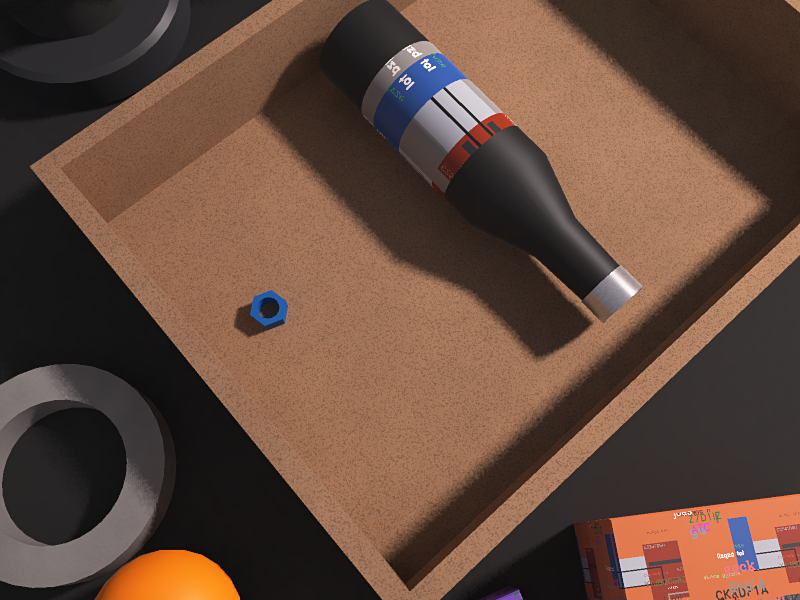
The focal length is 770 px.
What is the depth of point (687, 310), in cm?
46.2
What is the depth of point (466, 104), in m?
0.434
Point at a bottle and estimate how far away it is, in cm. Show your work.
Location: (467, 149)
Opposite edges: (340, 22), (623, 305)
Apparent span = √((623 - 340)² + (305 - 22)²) = 400 px
Physical span ≈ 23.1 cm
Depth = focal length × physical span / apparent span = 770 × 23.1 / 400 = 44.5 cm
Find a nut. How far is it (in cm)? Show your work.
Location: (263, 301)
Opposite edges: (252, 317), (286, 303)
Apparent span = √((286 - 252)² + (317 - 303)²) = 37 px
Physical span ≈ 2.1 cm
Depth = focal length × physical span / apparent span = 770 × 2.1 / 37 = 43.7 cm
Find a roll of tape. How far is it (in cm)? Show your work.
Location: (136, 495)
Opposite edges: (88, 366), (88, 580)
Apparent span = 580 - 366 = 214 px
Physical span ≈ 11.1 cm
Depth = focal length × physical span / apparent span = 770 × 11.1 / 214 = 39.9 cm
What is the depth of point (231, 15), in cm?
52.3
